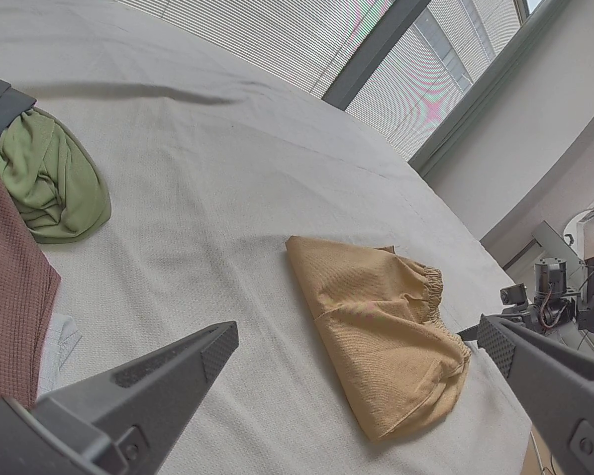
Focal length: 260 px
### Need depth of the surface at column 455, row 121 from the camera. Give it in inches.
Around 63.3 in.

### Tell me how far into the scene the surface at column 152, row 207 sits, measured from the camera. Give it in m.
Around 0.265 m.

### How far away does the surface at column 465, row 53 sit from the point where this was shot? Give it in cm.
Around 126.9 cm.

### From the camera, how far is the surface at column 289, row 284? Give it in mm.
Around 301 mm.

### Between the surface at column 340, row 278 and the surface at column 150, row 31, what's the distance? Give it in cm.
Around 83.4 cm.

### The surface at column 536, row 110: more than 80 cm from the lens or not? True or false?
True.

